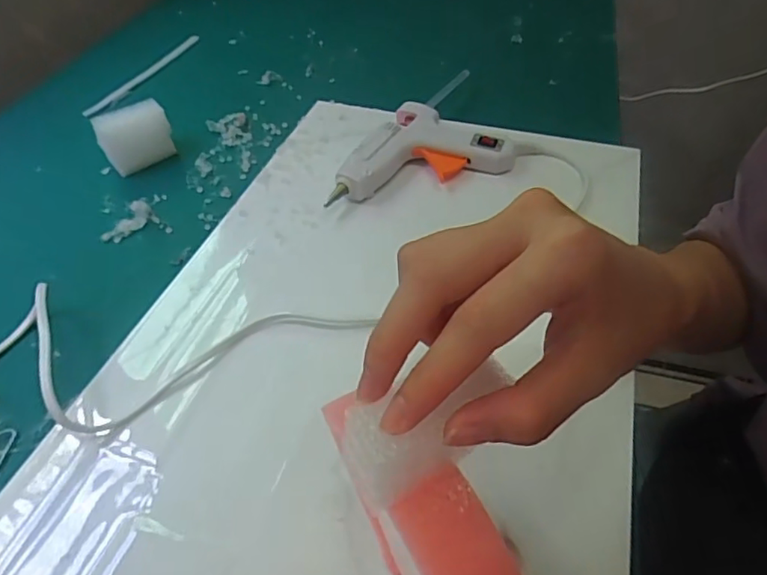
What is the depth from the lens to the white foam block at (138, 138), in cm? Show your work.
Opposite edges: (101, 150), (169, 123)
True span parallel to the image plane ≈ 6.3 cm
Span in pixels = √((169 - 101)² + (150 - 123)²) = 73 px
Focal length ≈ 570 px
Distance = focal length · true span / span in pixels = 570 · 6.3 / 73 = 49.2 cm
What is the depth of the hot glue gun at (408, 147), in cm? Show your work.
Opposite edges: (334, 188), (519, 151)
True span parallel to the image plane ≈ 15.5 cm
Span in pixels = √((519 - 334)² + (188 - 151)²) = 189 px
Distance = focal length · true span / span in pixels = 570 · 15.5 / 189 = 46.7 cm
